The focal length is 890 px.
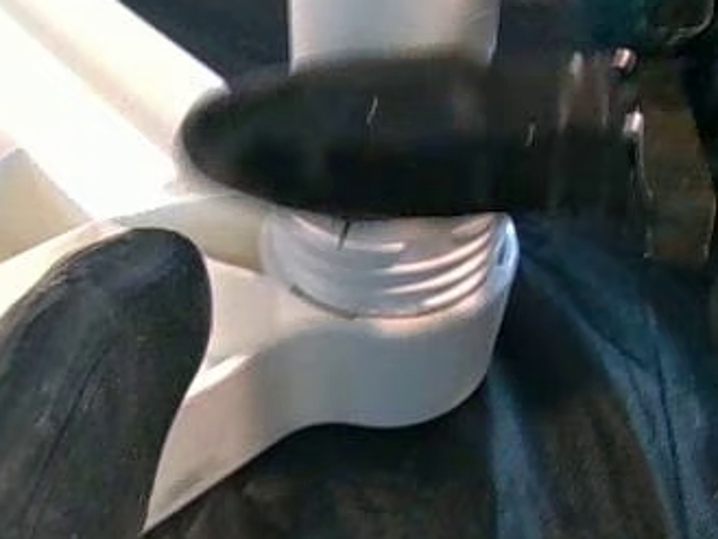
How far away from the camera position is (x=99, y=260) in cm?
8.7

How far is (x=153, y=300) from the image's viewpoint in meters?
0.088

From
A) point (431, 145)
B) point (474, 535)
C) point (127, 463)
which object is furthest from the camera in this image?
point (474, 535)

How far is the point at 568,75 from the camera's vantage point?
13.4 centimetres

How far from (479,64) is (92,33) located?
169 millimetres

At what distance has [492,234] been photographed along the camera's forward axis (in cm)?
17.7

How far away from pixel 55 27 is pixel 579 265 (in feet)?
0.580

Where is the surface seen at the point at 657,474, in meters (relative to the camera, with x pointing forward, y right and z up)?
(0.192, 0.065, -0.044)

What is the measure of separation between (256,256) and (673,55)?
0.323 ft

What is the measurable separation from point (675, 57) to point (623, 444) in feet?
0.304

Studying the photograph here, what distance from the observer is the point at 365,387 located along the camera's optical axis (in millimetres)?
192

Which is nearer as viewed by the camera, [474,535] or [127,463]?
[127,463]

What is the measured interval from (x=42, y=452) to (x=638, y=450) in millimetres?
157

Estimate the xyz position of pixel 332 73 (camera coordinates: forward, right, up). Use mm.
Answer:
(145, -4, 33)

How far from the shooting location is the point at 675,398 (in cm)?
20.5

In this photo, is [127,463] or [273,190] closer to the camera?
[127,463]

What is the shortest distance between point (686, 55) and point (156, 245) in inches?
3.66

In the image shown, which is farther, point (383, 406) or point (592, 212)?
point (383, 406)

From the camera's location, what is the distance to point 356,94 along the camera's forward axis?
142mm

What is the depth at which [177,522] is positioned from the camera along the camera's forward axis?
183 mm

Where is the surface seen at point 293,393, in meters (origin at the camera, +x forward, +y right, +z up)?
(0.193, -0.013, -0.026)

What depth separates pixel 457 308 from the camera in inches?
7.22

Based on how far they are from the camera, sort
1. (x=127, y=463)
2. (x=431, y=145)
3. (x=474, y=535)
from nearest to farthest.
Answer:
1. (x=127, y=463)
2. (x=431, y=145)
3. (x=474, y=535)
